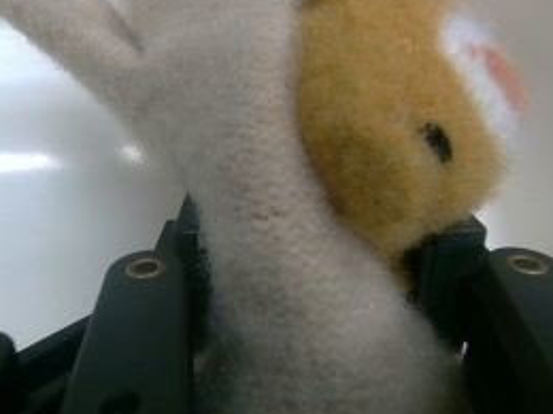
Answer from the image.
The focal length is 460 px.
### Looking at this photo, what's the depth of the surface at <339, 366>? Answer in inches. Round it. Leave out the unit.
3

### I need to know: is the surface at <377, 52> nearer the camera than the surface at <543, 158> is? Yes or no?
Yes

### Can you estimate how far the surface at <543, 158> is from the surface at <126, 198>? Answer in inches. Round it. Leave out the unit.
6

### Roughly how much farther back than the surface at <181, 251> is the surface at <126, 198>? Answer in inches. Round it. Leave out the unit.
2

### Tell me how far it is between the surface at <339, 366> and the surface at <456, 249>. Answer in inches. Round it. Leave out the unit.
1

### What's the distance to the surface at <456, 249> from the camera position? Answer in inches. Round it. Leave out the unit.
3

